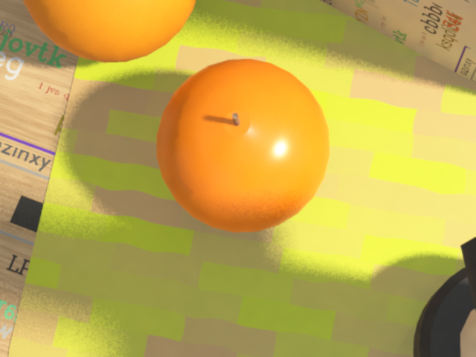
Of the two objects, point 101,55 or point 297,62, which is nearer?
point 101,55

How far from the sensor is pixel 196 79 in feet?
1.37

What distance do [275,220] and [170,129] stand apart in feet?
0.19

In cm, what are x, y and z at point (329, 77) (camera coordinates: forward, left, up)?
(47.3, -4.3, 4.7)

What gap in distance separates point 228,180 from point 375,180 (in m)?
0.09

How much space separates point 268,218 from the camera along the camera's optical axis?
415 mm

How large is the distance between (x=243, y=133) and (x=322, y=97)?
0.08 metres

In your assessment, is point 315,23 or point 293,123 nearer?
point 293,123

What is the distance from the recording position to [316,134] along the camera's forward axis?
1.351 ft

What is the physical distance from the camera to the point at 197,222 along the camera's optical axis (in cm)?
46.2

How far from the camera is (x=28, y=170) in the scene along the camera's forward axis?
1.556 ft

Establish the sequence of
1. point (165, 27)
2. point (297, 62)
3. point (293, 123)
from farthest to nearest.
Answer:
point (297, 62) → point (165, 27) → point (293, 123)

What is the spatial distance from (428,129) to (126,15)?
148mm

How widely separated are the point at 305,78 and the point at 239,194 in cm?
9.4

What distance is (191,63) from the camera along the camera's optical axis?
1.574ft

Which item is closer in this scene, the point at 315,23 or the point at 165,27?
the point at 165,27

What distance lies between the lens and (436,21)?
1.408 ft

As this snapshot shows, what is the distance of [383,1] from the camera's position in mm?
441

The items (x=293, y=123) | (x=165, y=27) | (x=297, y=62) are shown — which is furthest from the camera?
(x=297, y=62)

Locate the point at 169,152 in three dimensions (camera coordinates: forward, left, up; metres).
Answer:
(0.412, 0.028, 0.011)

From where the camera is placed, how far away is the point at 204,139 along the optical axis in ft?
1.32

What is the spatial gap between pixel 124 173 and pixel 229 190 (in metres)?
0.08

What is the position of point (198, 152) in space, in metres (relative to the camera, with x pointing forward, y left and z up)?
(0.402, 0.016, 0.010)
